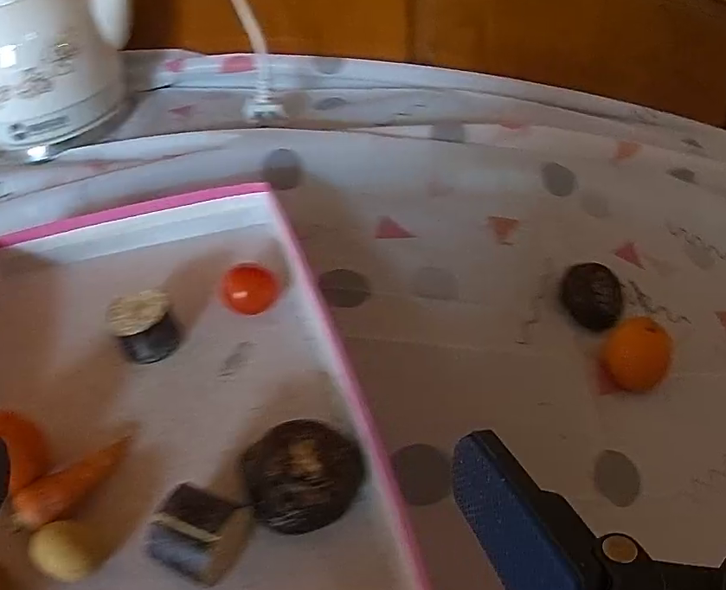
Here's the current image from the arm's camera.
I'd like to know which is nearer the camera: the surface at column 541, row 546 or the surface at column 84, row 80.
(a) the surface at column 84, row 80
(b) the surface at column 541, row 546
Answer: b
Give the depth of the patterned tablecloth located at column 494, row 210 relative to the camera.
(a) 1.632 m
(b) 0.380 m
(c) 0.788 m
(d) 3.379 m
Answer: b
Is it more than 0.2 m from the camera to the surface at column 405, row 230?
(a) Yes
(b) No
Answer: a
Is the surface at column 275, row 337 farther from the camera than the surface at column 80, row 474, or is it the other way around?
(a) the surface at column 275, row 337
(b) the surface at column 80, row 474
Answer: a
How far apart, point to point, are the patterned tablecloth located at column 494, row 210 and the surface at column 275, row 337?
(a) 1.522 m
(b) 0.197 m
(c) 0.390 m
(d) 0.770 m
Answer: b
How far are the surface at column 632, row 501 and the surface at column 80, row 474 from each other?
(a) 0.257 m
(b) 0.511 m
Answer: a
